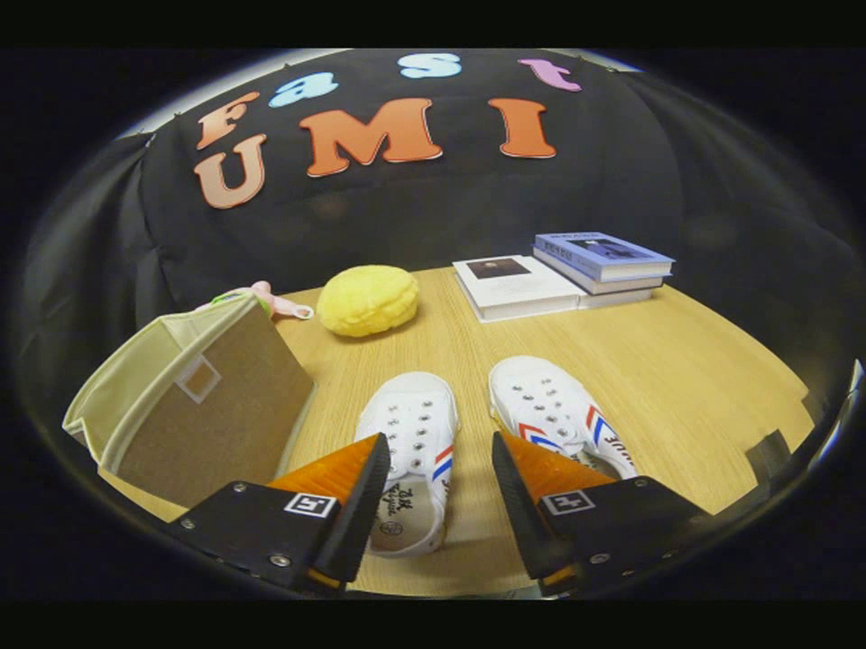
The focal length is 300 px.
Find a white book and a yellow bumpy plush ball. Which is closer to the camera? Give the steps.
White book: at (511, 287), depth ≈ 49.3 cm
Yellow bumpy plush ball: at (366, 303), depth ≈ 38.2 cm
Compare the depths: 38.2 < 49.3
Closer: yellow bumpy plush ball
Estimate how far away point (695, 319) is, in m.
0.383
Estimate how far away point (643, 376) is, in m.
0.282
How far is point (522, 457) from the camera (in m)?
0.114
